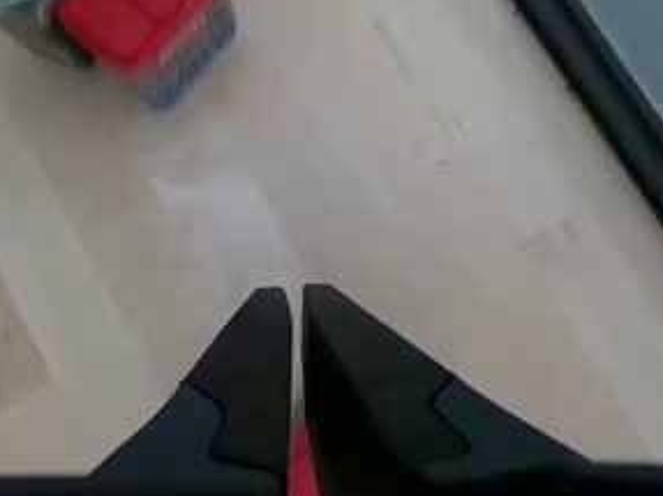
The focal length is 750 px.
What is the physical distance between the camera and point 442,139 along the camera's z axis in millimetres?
383

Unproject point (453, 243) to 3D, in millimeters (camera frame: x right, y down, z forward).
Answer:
(58, -3, 381)

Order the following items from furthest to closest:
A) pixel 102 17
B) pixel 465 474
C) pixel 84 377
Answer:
1. pixel 84 377
2. pixel 102 17
3. pixel 465 474

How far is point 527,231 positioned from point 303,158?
11.5 cm

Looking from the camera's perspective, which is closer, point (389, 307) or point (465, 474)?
point (465, 474)

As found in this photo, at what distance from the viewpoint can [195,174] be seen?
0.378m

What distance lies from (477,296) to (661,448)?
0.107 meters

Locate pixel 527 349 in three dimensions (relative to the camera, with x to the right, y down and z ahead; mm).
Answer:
(92, 48, 380)

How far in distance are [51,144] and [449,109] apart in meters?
0.206

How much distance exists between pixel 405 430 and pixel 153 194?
327 mm

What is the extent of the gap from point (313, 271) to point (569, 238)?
0.408ft

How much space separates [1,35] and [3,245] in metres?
0.115

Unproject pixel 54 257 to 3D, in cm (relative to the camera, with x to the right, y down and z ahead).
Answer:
(-14.4, 0.5, 37.3)

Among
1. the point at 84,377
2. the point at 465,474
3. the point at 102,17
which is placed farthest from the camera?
the point at 84,377

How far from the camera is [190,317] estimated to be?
0.375m

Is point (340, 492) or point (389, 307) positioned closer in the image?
point (340, 492)

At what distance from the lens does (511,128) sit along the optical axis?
0.384m

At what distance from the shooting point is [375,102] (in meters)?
0.383

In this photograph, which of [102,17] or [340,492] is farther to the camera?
[102,17]

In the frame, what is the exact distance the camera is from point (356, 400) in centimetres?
7.4

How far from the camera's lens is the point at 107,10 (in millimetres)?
298

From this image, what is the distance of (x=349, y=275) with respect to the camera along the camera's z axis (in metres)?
0.379

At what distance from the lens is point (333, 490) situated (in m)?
0.084
